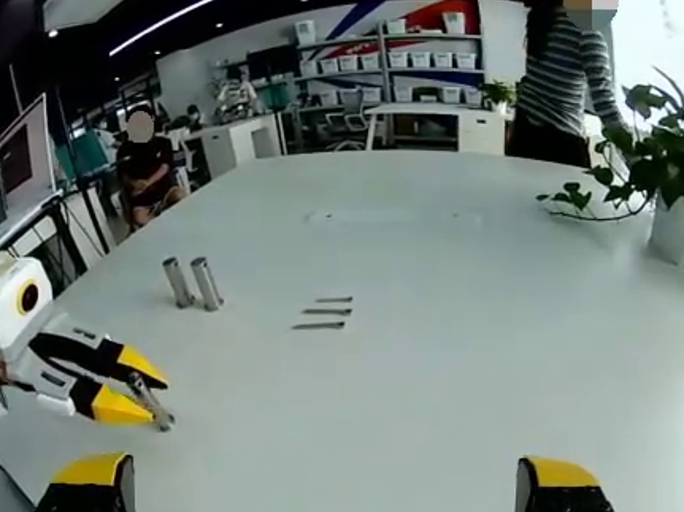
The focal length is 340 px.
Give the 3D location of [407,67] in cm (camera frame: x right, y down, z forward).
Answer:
(102.9, -289.8, 449.7)

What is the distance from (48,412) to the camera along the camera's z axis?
239 mm

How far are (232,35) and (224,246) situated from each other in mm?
5935

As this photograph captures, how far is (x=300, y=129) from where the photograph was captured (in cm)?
507.7

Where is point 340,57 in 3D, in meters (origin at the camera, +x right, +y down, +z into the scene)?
(0.054, -3.201, 4.741)

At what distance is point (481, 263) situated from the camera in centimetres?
41.9

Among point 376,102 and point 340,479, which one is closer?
point 340,479

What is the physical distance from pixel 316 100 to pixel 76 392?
5652mm

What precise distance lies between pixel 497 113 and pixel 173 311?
10.019ft

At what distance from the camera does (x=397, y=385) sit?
0.262 m

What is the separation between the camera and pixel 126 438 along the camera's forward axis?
0.221m

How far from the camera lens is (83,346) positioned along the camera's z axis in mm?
208

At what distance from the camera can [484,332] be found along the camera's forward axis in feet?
1.013

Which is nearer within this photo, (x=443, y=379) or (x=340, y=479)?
(x=340, y=479)

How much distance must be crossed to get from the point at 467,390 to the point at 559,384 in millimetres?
91

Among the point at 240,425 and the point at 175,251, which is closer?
the point at 240,425

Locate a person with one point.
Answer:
(565, 76)

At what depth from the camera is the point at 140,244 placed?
61.9 centimetres
